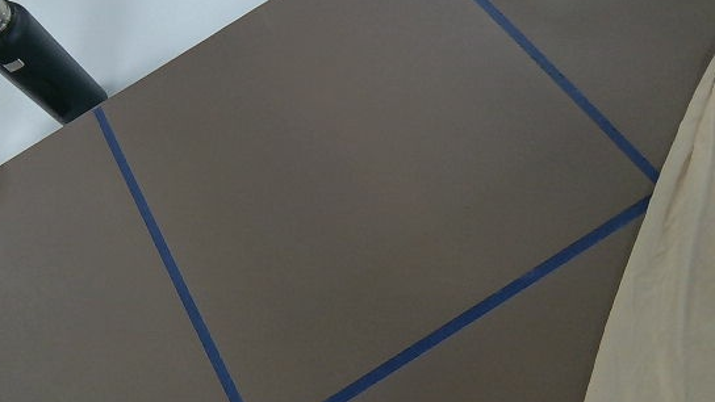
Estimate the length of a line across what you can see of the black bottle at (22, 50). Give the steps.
True span: about 6.5 cm
Endpoints: (0, 73), (44, 29)
Span in pixels = sqrt((44 - 0)^2 + (73 - 29)^2) = 62 px
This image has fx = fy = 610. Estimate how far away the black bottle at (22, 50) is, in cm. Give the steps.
Distance from the camera = focal length * true span / span in pixels = 610 * 6.5 / 62 = 64.0 cm
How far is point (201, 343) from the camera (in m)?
0.546
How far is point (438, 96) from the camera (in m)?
0.590
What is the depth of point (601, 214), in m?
0.513
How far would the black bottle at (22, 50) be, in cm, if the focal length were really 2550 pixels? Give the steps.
Distance from the camera = focal length * true span / span in pixels = 2550 * 6.5 / 62 = 267.3 cm
